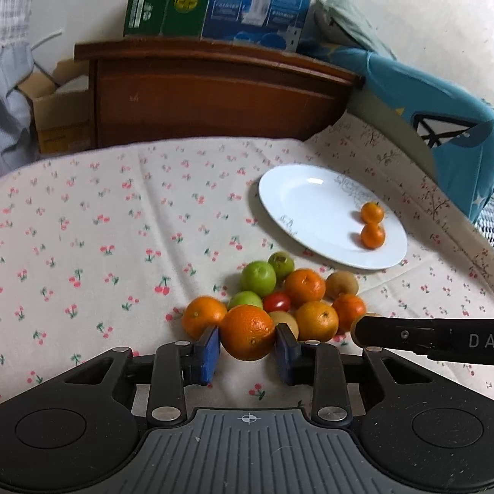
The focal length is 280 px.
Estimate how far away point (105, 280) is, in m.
0.213
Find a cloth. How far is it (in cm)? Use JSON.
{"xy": [87, 254], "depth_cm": 22.5}
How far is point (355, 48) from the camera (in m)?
0.445
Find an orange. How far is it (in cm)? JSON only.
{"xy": [246, 330], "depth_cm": 14.0}
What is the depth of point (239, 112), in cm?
43.2
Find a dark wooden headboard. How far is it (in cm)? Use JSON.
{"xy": [151, 88], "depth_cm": 35.2}
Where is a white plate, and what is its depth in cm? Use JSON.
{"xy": [315, 203], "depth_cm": 35.6}
